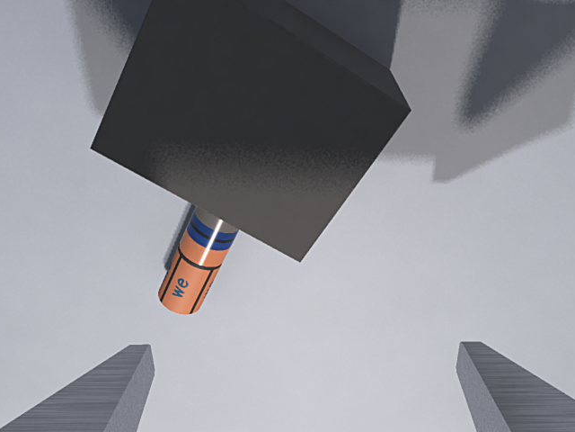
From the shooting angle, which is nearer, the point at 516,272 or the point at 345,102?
the point at 345,102

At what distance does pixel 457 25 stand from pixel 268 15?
5.7 cm

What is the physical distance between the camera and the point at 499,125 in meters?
0.132

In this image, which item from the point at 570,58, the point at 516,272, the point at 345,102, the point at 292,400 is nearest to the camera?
the point at 345,102

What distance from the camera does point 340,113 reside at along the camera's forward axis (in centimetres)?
9.4

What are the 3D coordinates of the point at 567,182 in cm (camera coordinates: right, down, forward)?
(8.0, -1.0, 13.8)

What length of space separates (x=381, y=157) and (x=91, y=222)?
93 mm

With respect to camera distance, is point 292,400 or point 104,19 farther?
point 292,400

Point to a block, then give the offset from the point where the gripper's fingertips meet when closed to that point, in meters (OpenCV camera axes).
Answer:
[251, 115], offset (-0.011, -0.050, -0.012)

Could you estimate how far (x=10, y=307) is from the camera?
0.578 ft

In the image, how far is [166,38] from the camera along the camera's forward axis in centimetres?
9.0

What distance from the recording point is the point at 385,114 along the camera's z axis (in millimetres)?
93

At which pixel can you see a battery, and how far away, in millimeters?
(196,262), 143 millimeters

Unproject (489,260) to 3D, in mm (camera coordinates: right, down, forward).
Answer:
(63, 14, 152)

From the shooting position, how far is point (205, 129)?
3.85 inches

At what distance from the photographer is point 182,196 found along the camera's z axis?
105 millimetres

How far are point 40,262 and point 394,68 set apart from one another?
5.06 inches

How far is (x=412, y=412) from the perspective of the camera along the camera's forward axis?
185mm
